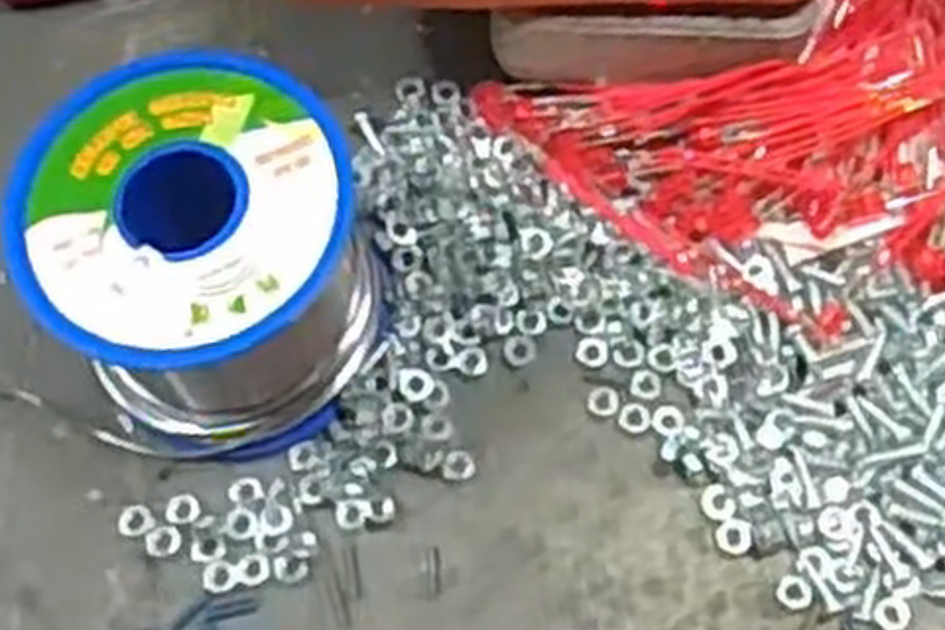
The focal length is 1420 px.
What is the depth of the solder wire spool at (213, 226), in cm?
30.3
